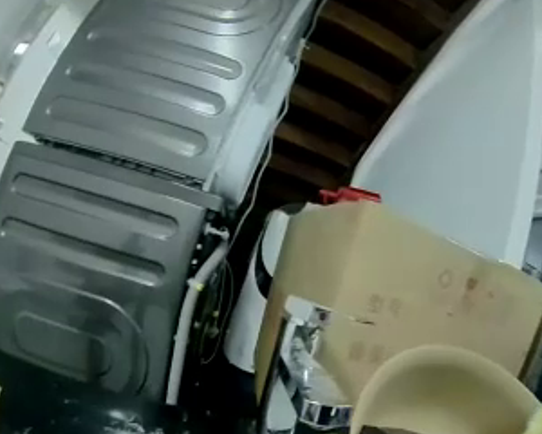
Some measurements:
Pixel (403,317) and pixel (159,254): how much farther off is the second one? Something like 8.5 inches.
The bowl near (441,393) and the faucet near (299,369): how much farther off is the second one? Something like 4.6 inches.
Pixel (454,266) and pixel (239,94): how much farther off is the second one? Something like 10.4 inches.
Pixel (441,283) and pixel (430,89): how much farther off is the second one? Something like 45.5 inches.
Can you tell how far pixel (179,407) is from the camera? Looks like 11.2 inches.
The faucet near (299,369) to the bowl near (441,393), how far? Around 5.6 inches.
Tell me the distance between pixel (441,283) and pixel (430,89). About 64.3 inches, straight-line.
